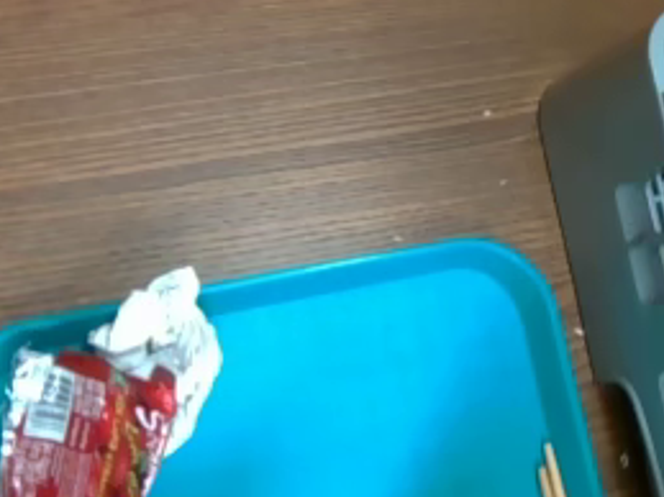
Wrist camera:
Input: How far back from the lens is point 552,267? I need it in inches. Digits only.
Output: 18.1
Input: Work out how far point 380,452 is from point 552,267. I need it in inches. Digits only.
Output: 5.6
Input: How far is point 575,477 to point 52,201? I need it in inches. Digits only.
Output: 11.8
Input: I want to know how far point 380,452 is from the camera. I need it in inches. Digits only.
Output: 16.4
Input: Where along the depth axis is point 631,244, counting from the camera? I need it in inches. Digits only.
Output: 16.1
